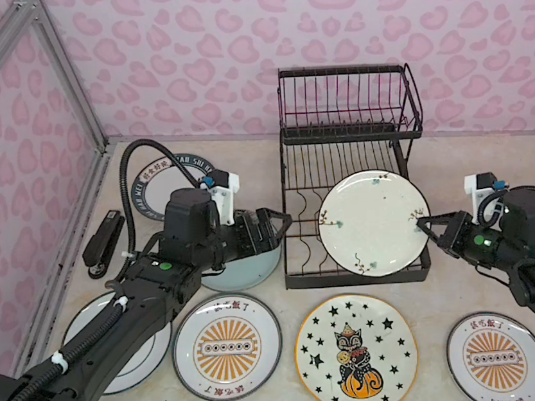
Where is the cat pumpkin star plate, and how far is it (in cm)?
(356, 355), 87.3 cm
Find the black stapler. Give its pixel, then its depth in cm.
(97, 254), 96.9 cm
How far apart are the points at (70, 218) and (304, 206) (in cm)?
55.9
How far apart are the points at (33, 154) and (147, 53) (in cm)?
32.2
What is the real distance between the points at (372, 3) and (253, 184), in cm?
48.3
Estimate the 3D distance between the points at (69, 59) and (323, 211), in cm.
67.7
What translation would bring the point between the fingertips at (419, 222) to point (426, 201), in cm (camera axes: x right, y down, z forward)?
1.4, -3.6, 0.8
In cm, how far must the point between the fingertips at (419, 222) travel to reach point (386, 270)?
10.4
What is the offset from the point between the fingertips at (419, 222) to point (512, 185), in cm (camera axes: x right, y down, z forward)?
13.4, -6.5, -7.2
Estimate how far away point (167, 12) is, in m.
1.009
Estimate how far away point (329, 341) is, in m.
0.888
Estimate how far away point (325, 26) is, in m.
1.034
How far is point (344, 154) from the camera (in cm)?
116.2
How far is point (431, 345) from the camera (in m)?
0.887
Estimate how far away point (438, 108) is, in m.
1.212
